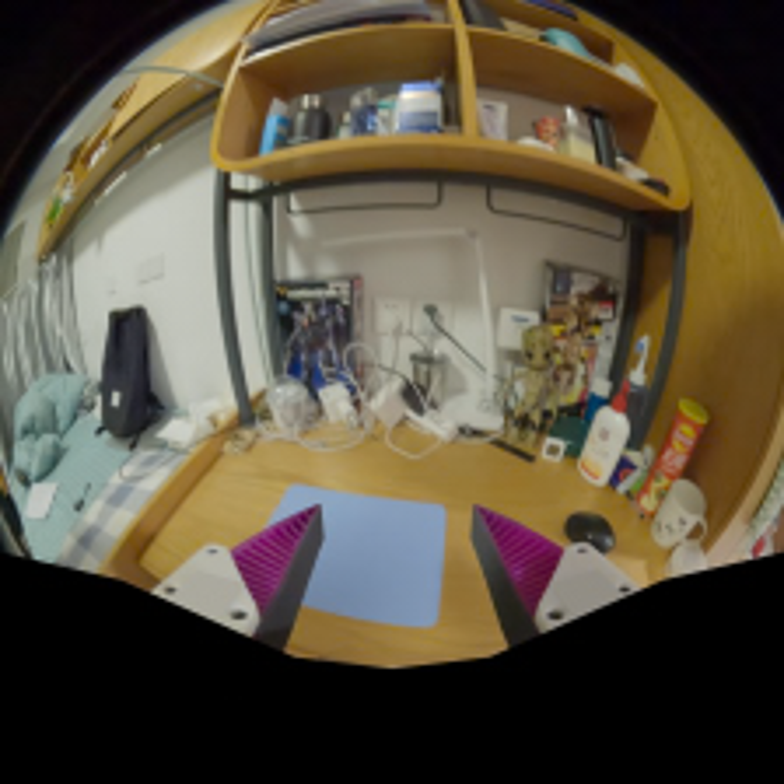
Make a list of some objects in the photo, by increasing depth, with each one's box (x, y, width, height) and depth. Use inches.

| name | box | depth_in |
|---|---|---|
| black computer mouse | [564, 511, 52, 42] | 14.0 |
| blue mat | [270, 486, 174, 140] | 14.5 |
| white bottle | [578, 382, 52, 104] | 16.8 |
| blue bottle | [584, 378, 28, 49] | 22.3 |
| wooden figurine | [504, 326, 56, 122] | 23.2 |

